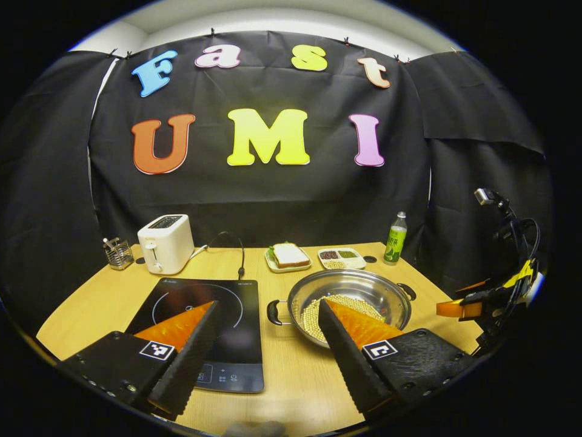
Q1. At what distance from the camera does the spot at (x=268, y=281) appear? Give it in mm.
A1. 531 millimetres

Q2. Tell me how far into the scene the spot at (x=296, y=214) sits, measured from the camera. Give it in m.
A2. 0.837 metres

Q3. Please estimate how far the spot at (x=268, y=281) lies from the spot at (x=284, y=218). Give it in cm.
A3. 36.7 centimetres

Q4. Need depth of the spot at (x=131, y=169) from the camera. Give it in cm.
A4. 61.3 centimetres

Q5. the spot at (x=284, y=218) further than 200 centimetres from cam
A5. no

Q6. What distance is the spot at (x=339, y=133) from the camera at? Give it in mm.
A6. 782 millimetres

